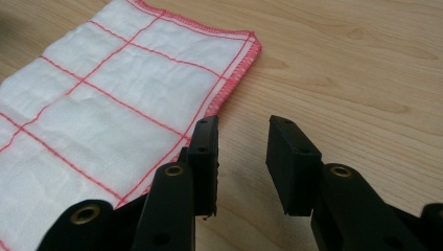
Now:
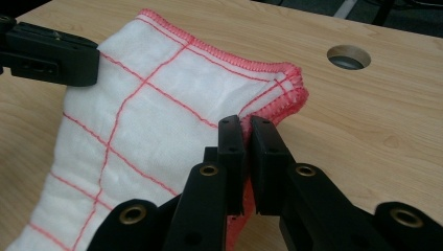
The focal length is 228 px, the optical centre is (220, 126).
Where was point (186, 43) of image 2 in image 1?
moved
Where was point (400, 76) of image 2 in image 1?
out of view
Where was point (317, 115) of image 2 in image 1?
[277, 11]
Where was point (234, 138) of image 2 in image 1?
on the gripper
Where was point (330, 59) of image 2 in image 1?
out of view
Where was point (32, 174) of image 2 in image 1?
out of view
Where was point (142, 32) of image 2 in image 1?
moved
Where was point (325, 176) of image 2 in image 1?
on the gripper
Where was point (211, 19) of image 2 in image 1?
out of view
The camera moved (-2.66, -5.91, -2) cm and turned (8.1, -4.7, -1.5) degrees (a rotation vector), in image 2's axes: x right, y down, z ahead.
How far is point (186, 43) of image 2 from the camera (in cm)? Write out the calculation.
Match in image 1: it moved, so can't triangulate
Depth by eye ≈ 14.1 cm
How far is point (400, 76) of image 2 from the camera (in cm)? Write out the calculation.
Match in image 1: out of view, so can't triangulate
Depth by eye ≈ 24.6 cm
